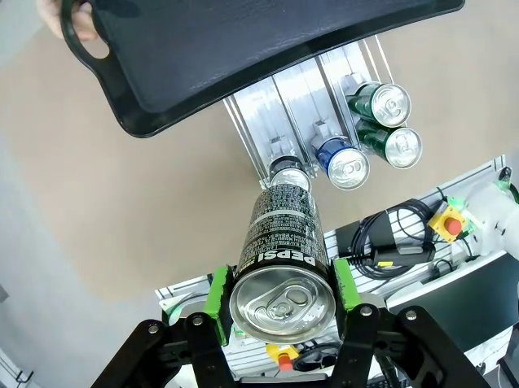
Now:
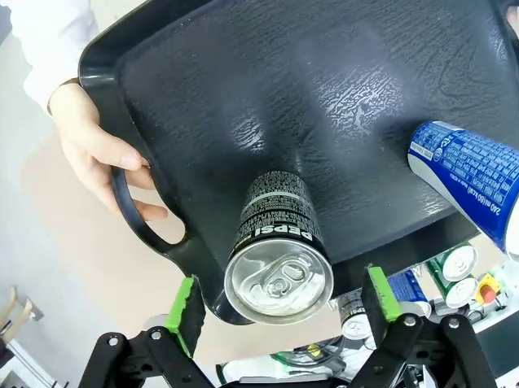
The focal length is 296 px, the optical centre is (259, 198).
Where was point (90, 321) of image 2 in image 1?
[52, 301]
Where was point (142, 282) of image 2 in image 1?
[84, 181]
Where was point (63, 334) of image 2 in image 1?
[26, 317]
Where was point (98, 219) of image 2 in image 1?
[52, 113]
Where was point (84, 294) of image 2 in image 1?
[47, 269]
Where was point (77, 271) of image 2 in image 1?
[27, 178]
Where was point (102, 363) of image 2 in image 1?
on the gripper
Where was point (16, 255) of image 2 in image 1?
out of view
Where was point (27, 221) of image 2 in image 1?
out of view
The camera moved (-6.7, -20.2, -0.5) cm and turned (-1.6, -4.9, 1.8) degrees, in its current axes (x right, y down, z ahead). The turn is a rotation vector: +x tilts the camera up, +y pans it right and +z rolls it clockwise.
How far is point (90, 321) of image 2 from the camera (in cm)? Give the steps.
Match in image 1: (52, 301)
Lens distortion: too large to triangulate
Depth: about 203.4 cm
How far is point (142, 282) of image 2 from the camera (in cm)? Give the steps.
Match in image 1: (84, 181)
Lens distortion: too large to triangulate
Depth: about 53.0 cm
